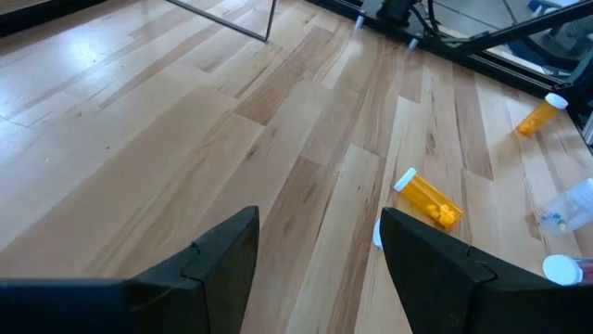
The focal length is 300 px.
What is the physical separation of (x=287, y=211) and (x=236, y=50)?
0.248 m

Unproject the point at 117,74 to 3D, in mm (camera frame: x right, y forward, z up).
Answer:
(-186, 305, 97)

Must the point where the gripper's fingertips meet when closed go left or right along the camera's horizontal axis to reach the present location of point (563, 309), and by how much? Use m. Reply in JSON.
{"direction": "right", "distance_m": 0.027}

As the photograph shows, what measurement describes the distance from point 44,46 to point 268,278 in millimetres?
327

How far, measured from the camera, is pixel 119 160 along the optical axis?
243mm

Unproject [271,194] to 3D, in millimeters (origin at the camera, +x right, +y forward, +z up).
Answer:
(-23, 260, -21)

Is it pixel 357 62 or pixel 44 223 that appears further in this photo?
pixel 357 62

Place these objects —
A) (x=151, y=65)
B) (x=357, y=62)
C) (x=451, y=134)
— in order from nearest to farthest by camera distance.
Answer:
(x=151, y=65)
(x=451, y=134)
(x=357, y=62)

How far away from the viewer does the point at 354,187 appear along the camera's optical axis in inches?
11.34

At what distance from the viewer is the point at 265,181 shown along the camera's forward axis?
26.7cm

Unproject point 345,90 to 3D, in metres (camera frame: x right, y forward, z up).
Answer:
(0.062, 0.396, 0.104)

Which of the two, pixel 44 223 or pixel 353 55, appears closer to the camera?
pixel 44 223

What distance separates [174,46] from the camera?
0.363 m

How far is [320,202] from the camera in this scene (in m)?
0.267

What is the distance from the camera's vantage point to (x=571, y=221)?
0.302 meters

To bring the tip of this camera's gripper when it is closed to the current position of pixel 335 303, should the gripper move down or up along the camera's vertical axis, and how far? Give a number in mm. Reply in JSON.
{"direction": "down", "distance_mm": 77}

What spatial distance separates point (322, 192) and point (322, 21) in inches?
14.75

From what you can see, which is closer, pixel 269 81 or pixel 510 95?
pixel 269 81

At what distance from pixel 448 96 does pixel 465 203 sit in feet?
0.716

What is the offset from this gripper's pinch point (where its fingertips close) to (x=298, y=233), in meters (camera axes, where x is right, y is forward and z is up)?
(-0.010, 0.133, -0.032)

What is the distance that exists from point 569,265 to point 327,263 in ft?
0.711

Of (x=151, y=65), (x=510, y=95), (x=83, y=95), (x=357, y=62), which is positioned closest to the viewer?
(x=83, y=95)

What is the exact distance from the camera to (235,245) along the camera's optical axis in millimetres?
76

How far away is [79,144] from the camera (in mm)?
242

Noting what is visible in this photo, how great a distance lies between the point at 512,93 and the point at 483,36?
0.114m

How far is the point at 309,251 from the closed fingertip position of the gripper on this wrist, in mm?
133

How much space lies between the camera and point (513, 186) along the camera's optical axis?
0.353m
